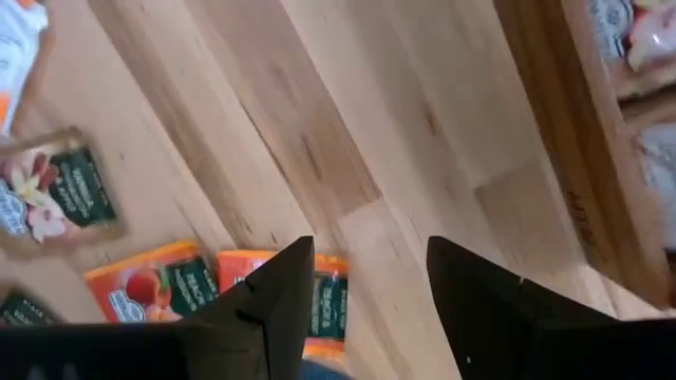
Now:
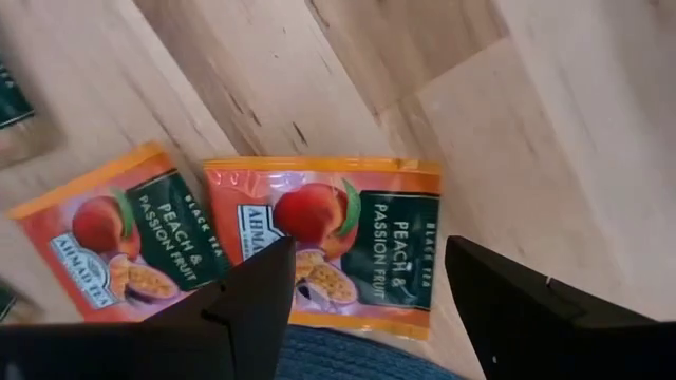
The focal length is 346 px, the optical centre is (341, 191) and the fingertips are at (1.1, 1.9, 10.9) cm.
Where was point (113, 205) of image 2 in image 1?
[156, 273]
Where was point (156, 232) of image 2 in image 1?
[182, 292]
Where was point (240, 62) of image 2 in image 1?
[243, 199]
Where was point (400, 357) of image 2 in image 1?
[329, 372]
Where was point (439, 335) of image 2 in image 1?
[350, 357]
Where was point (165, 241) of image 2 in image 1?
[187, 297]
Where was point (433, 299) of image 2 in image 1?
[346, 334]
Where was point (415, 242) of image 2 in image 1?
[335, 301]
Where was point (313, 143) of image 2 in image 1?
[280, 244]
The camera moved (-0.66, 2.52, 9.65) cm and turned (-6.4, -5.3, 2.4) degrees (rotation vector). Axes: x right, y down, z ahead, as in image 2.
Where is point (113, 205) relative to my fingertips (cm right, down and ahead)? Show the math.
In image 1: (156, 273)
Lens distortion: small
With the camera's turn undone = (156, 273) rotated by (6.4, 5.3, -2.4) degrees = (201, 237)
Shift in x = 201 - 113 = 88 px
Pixels from centre = 201 - 341 = -140 px
Depth = (focal length · move right - pixels from centre · move ahead) / shift = (346 · (-0.66) - (-140) · 9.65) / 88 = (-228.36 - (-1351)) / 88 = 1122.64 / 88 = 12.8 cm
Right of the camera = (x - centre x) · depth / focal length = (113 - 341) · 12.8 / 346 = -8.4 cm
Down from the camera = (y - centre y) · depth / focal length = (205 - 191) · 12.8 / 346 = 0.5 cm
Offset = (right, down, depth) - fingertips = (-8.4, 0.5, 12.8) - (1.1, 1.9, 10.9) = (-9.5, -1.4, 1.9) cm
Between the fingers? no
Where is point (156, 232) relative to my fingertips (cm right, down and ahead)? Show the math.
In image 1: (182, 292)
Lens distortion: small
With the camera's turn undone = (182, 292) rotated by (6.4, 5.3, -2.4) degrees = (226, 254)
Shift in x = 226 - 156 = 70 px
Pixels from centre = 226 - 341 = -115 px
Depth = (focal length · move right - pixels from centre · move ahead) / shift = (346 · (-0.66) - (-115) · 9.65) / 70 = (-228.36 - (-1109.75)) / 70 = 881.39 / 70 = 12.6 cm
Right of the camera = (x - centre x) · depth / focal length = (156 - 341) · 12.6 / 346 = -6.7 cm
Down from the camera = (y - centre y) · depth / focal length = (232 - 191) · 12.6 / 346 = 1.5 cm
Offset = (right, down, depth) - fingertips = (-6.7, 1.5, 12.6) - (1.1, 1.9, 10.9) = (-7.8, -0.4, 1.7) cm
Between the fingers? no
